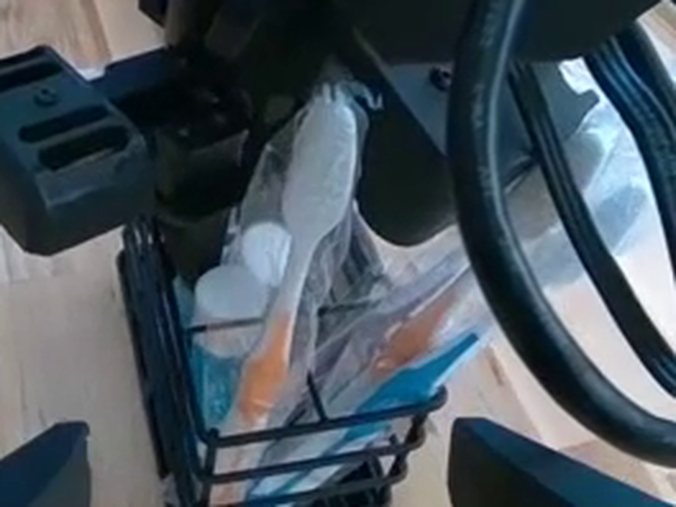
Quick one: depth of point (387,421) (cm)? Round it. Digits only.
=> 24
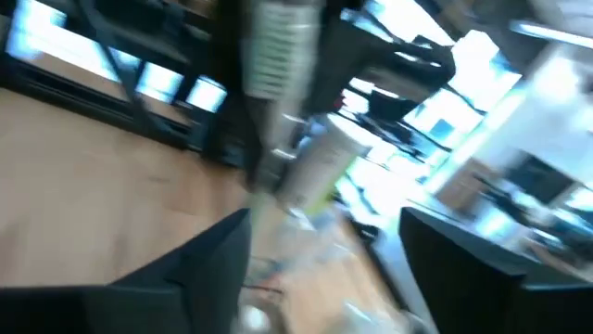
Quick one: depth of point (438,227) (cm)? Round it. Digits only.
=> 9
